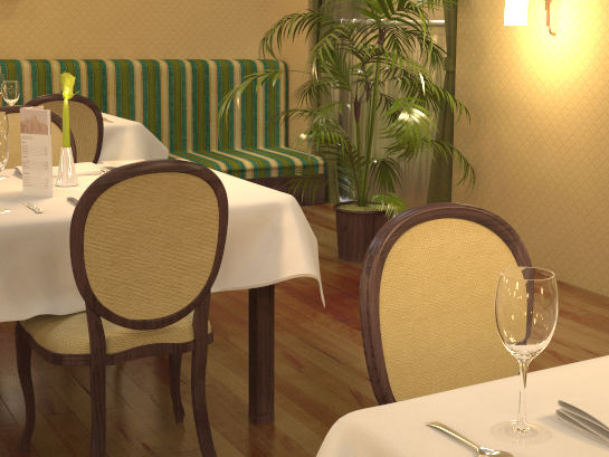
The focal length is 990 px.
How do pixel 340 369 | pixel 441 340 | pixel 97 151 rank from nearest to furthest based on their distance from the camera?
pixel 441 340
pixel 340 369
pixel 97 151

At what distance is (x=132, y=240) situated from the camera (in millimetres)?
2687

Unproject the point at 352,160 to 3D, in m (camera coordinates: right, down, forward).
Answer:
(0.26, -0.37, 5.41)

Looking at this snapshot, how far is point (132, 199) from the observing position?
8.65ft

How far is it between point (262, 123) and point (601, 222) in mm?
3438

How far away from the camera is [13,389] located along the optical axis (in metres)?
3.67

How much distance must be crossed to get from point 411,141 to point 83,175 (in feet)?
7.01

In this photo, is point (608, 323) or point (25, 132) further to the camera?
point (608, 323)

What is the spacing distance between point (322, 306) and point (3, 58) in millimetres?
3404

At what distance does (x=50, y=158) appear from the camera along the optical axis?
3.17 metres

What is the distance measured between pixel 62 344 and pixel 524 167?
10.5 ft

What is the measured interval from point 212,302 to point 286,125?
322 centimetres

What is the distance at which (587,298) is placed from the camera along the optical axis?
4.80 metres

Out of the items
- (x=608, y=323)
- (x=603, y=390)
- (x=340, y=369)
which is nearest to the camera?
(x=603, y=390)

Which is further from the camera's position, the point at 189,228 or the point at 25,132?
the point at 25,132

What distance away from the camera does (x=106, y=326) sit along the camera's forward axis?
280 centimetres

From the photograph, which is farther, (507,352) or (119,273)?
(119,273)

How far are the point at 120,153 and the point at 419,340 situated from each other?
3.63m

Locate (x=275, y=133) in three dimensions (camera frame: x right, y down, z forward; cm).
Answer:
(-22, -74, 772)

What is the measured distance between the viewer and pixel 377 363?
190cm

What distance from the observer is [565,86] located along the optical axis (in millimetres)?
4956

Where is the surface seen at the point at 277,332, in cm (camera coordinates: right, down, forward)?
(-11, 44, 430)

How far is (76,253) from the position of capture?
2624mm
